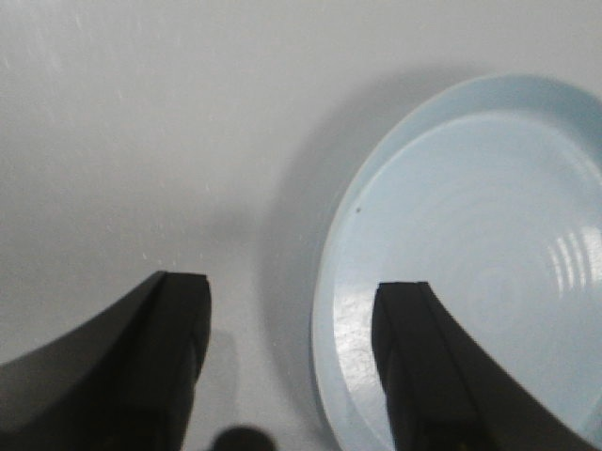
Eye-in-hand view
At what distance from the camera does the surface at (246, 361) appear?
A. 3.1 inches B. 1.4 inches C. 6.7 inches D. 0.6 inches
C.
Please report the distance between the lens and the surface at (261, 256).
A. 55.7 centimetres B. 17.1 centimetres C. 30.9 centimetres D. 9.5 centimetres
B.
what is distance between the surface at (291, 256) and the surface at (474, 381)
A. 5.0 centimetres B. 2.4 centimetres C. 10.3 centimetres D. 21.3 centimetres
C.
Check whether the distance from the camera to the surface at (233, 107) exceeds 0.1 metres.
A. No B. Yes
B.
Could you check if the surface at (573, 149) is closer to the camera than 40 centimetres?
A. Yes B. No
A.
